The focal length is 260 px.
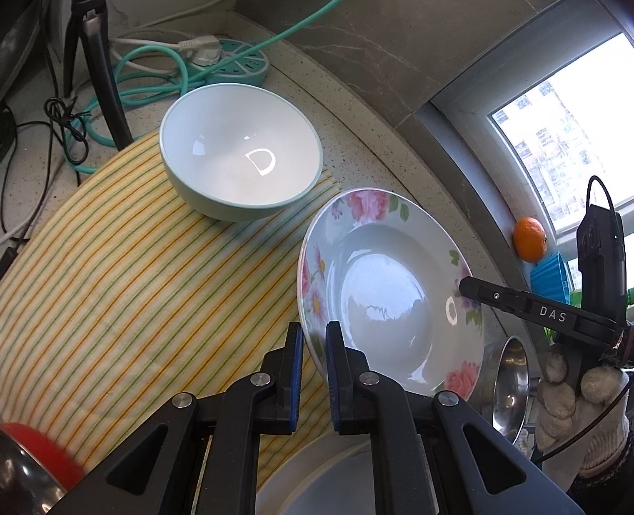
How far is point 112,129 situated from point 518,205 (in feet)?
1.924

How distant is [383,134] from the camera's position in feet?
1.040

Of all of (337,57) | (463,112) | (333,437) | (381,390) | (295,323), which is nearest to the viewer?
(381,390)

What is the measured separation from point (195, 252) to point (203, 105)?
0.105 meters

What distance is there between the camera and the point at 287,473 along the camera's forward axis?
4.74 inches

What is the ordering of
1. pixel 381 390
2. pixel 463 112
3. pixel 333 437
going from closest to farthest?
pixel 381 390 → pixel 333 437 → pixel 463 112

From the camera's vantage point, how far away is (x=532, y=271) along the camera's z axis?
0.352m

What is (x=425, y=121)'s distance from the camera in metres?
0.297

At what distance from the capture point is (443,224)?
35.7cm

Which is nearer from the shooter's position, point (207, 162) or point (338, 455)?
point (338, 455)

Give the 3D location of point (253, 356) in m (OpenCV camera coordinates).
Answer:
(-0.043, 0.067, 0.161)

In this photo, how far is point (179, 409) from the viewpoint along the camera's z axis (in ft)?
0.193

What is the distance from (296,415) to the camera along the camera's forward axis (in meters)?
0.069

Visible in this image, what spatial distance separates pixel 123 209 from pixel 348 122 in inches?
12.16

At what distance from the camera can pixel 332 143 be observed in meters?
0.314

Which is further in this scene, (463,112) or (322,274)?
(463,112)

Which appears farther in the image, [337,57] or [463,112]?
[463,112]

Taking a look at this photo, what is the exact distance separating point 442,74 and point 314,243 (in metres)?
0.274

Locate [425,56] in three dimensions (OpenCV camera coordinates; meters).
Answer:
(0.130, -0.242, 0.217)

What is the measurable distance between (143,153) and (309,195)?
0.152 m

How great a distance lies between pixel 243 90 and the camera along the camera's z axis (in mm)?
156

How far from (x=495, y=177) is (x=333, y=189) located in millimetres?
330

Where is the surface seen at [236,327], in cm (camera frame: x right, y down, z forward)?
(-5.4, 4.7, 16.3)
